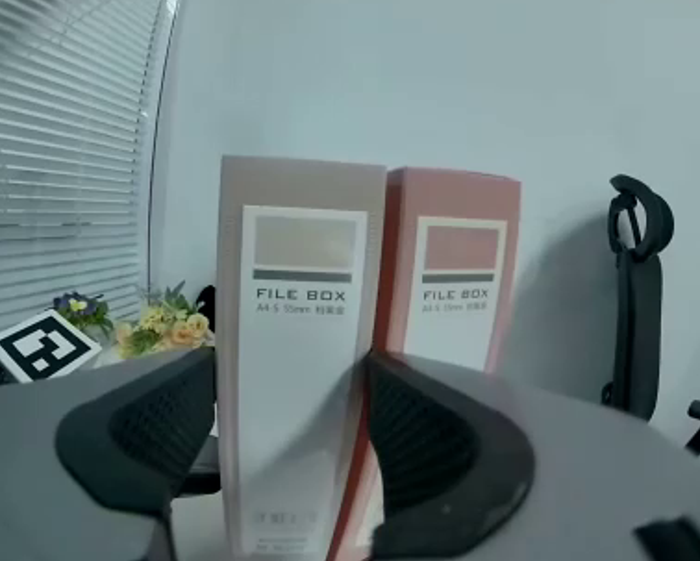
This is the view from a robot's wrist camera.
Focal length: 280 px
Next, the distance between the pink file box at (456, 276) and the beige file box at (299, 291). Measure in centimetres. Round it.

approx. 6 centimetres

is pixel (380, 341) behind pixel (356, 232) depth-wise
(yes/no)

yes

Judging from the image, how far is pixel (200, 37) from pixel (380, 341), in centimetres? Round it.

approx. 83 centimetres

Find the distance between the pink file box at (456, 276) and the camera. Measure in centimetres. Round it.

approx. 11 centimetres

